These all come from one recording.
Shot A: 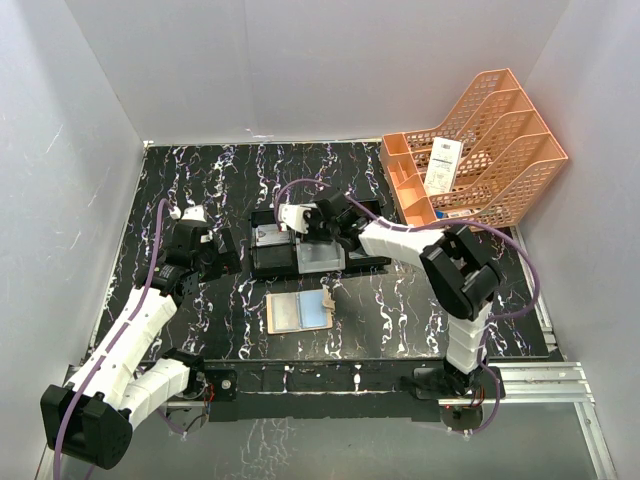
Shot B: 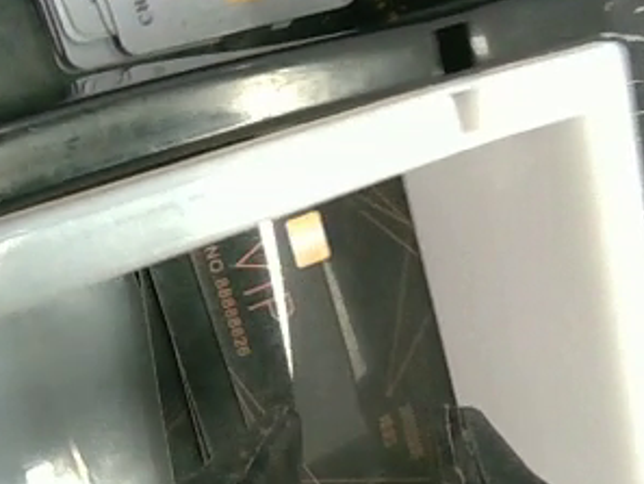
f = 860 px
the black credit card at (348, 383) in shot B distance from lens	21cm.
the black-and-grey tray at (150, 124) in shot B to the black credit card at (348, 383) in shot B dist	11cm.
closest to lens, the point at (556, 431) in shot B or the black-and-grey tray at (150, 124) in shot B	The black-and-grey tray at (150, 124) in shot B.
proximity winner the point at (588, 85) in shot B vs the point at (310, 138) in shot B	The point at (310, 138) in shot B.
